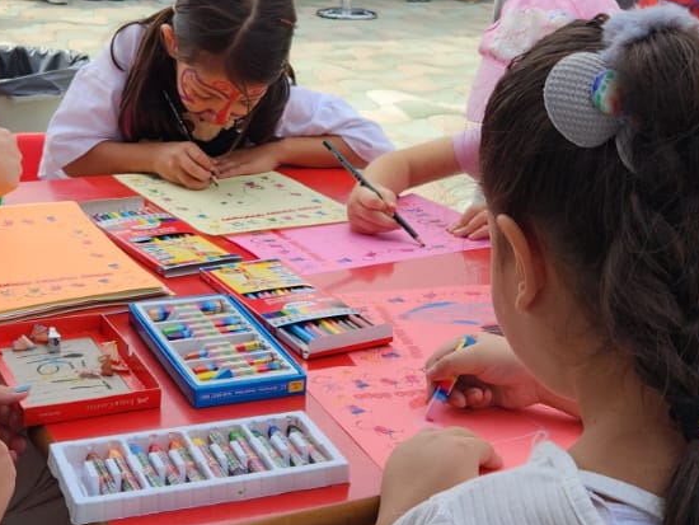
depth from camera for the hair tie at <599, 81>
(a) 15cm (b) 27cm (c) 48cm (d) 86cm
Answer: (d) 86cm
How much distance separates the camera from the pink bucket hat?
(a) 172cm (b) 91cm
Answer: (a) 172cm
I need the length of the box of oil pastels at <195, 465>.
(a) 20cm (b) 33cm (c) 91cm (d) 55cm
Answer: (a) 20cm
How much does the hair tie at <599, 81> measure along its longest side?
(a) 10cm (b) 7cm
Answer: (a) 10cm
